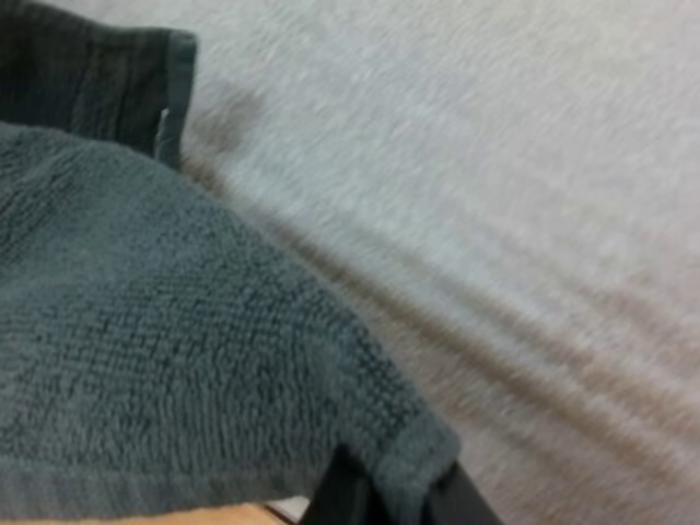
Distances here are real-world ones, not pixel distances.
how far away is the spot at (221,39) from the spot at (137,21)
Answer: 2.5 inches
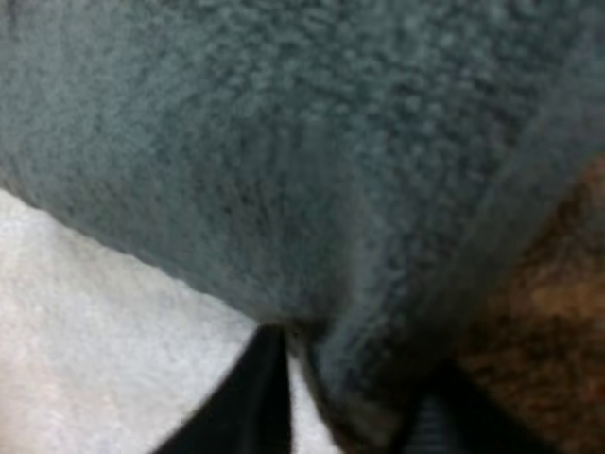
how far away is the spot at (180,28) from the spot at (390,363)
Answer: 3.2 inches
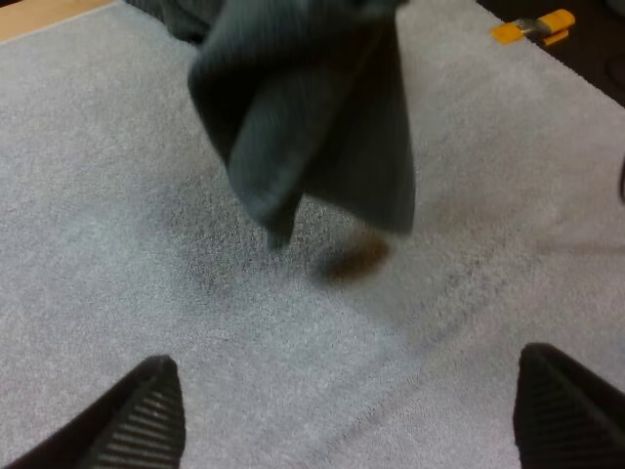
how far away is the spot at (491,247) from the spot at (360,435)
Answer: 8.1 inches
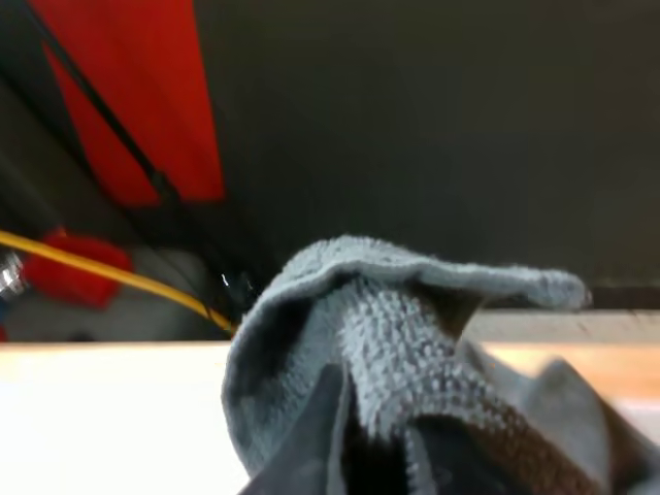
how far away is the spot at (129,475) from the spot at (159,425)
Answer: 2.0 inches
